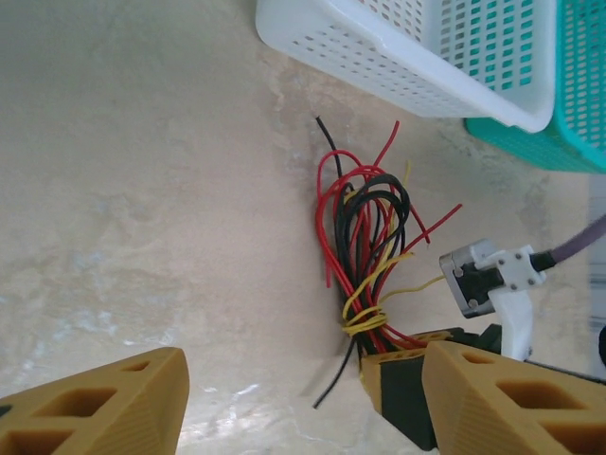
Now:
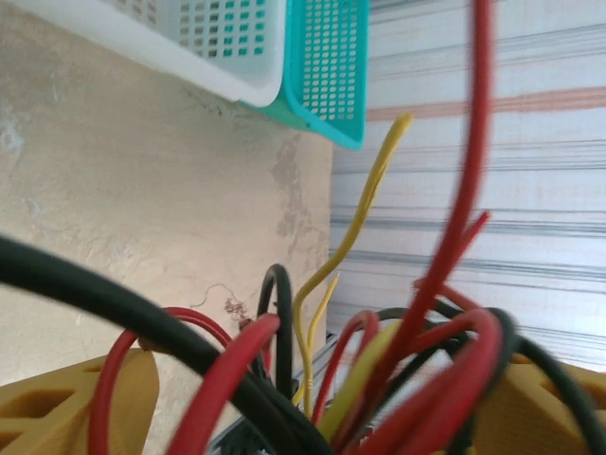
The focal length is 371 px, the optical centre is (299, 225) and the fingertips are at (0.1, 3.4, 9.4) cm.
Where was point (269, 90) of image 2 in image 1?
[541, 115]
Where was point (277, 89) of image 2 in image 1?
[550, 114]
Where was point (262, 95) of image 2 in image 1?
[535, 120]
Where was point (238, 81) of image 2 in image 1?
[511, 106]
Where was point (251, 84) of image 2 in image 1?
[523, 110]
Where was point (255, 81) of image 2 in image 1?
[526, 107]
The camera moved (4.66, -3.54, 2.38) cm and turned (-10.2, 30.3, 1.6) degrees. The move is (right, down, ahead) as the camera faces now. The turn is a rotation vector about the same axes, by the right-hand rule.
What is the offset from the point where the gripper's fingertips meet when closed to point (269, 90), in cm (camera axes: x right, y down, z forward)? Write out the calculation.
In image 1: (541, 115)
Lens distortion: too large to triangulate
Depth ≈ 30.4 cm
Right of the camera = (x − centre x) × depth / focal length = (269 − 299) × 30.4 / 371 = -2.5 cm
Down from the camera = (y − centre y) × depth / focal length = (90 − 225) × 30.4 / 371 = -11.1 cm
From the fingertips = (right, down, depth) − fingertips = (-2.5, -11.1, 30.4) − (0.1, 3.4, 9.4) = (-2.6, -14.5, 21.0) cm
Between the fingers? no
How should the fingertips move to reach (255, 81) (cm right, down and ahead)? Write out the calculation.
In image 1: (526, 107)
Lens distortion: small
Without the rotation = (526, 107) rotated by (10.2, -30.3, -1.6) degrees = (309, 50)
Parallax in x = 309 − 255 = 54 px
Pixels from centre = 309 − 299 = 10 px
Depth = (focal length × move right − pixels from centre × move ahead) / parallax = (371 × 4.66 − 10 × 2.38) / 54 = (1728.86 − 23.8) / 54 = 1705.06 / 54 = 31.6 cm
Right of the camera = (x − centre x) × depth / focal length = (255 − 299) × 31.6 / 371 = -3.7 cm
Down from the camera = (y − centre y) × depth / focal length = (81 − 225) × 31.6 / 371 = -12.3 cm
From the fingertips = (right, down, depth) − fingertips = (-3.7, -12.3, 31.6) − (0.1, 3.4, 9.4) = (-3.8, -15.7, 22.2) cm
Between the fingers? no
